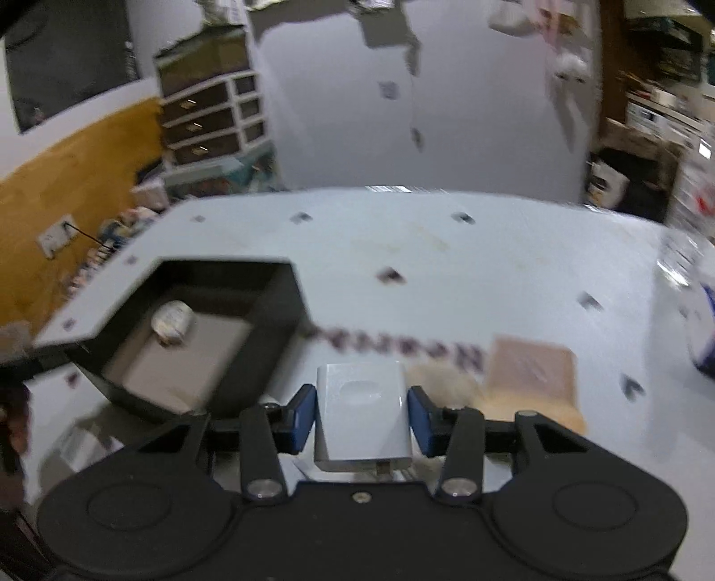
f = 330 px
- How far back from the lens is the point at 446,284?
A: 357 millimeters B: 173 millimeters
- A: 357 millimeters
- How far back from the lens is the point at 391,307?
A: 149 millimeters B: 225 millimeters C: 340 millimeters
- C: 340 millimeters
- How far back from the lens is the point at 471,253?
A: 394 millimeters B: 822 millimeters C: 1715 millimeters
- A: 394 millimeters
- How far back from the lens is the point at 639,240?
A: 575 millimeters B: 380 millimeters
- B: 380 millimeters
- How far back from the lens is the point at 131,266?
A: 177 millimeters B: 504 millimeters C: 251 millimeters D: 355 millimeters
- B: 504 millimeters
- How far back from the lens is the point at 342,430?
A: 122 millimeters B: 56 millimeters
- A: 122 millimeters
- Depth to the point at 528,157, please.
A: 894 millimeters B: 1498 millimeters C: 533 millimeters
- A: 894 millimeters
